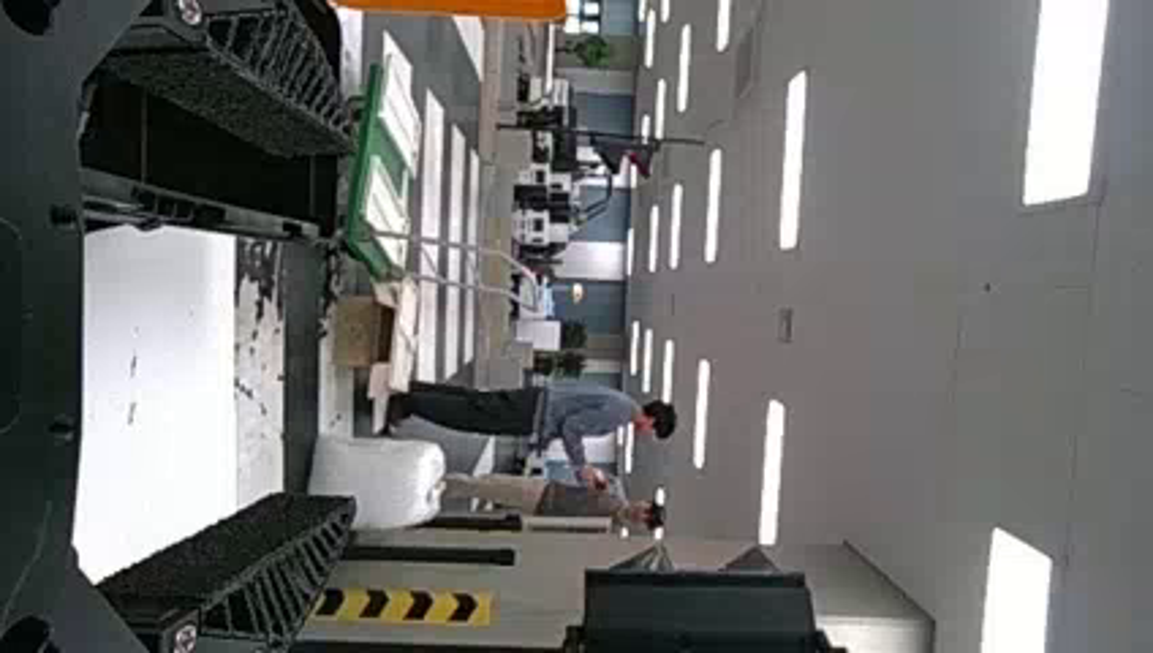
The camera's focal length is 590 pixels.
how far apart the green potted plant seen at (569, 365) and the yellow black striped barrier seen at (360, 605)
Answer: Around 10.497 meters
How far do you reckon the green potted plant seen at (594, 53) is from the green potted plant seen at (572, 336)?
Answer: Around 6.140 meters
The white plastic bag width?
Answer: Around 0.515 meters
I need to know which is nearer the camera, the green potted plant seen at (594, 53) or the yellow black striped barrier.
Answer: The yellow black striped barrier
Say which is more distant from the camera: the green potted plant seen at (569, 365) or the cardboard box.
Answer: The green potted plant
